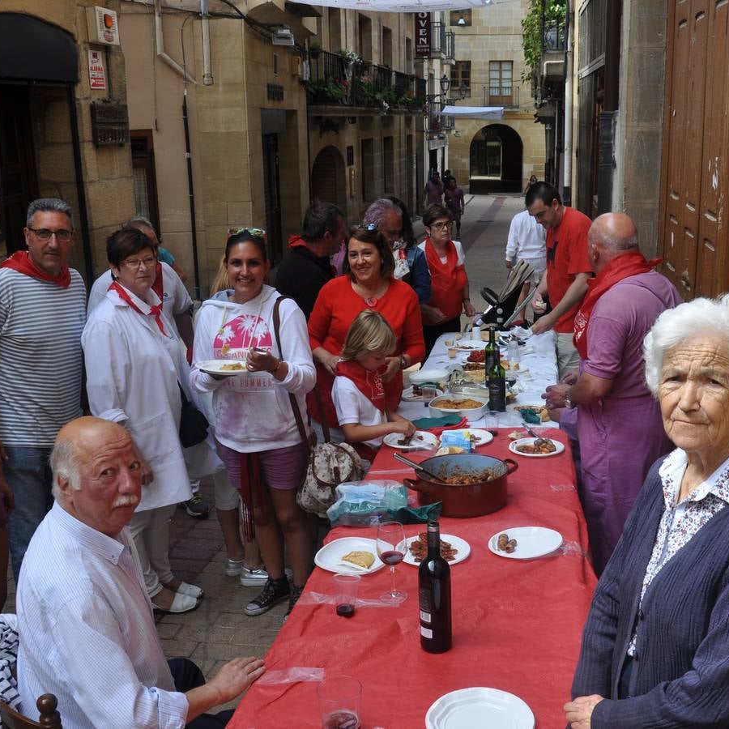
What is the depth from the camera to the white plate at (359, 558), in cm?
332.0
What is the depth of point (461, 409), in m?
5.031
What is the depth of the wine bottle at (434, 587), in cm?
261.7
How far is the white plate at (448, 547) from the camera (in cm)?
331.2
